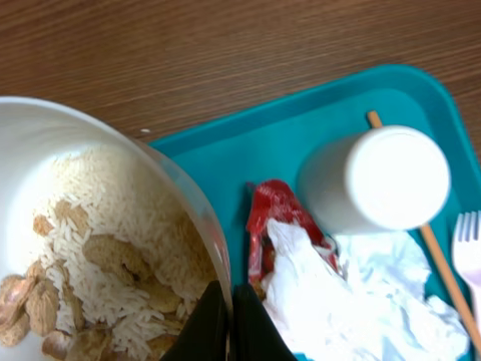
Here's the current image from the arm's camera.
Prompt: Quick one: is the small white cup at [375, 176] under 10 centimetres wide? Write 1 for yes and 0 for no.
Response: 1

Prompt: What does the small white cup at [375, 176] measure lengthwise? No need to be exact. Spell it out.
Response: nine centimetres

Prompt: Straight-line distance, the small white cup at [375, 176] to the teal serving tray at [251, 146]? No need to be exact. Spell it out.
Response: eleven centimetres

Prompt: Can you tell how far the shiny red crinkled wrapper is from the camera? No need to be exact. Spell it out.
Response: twenty-two centimetres

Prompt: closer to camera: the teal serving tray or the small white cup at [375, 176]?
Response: the small white cup

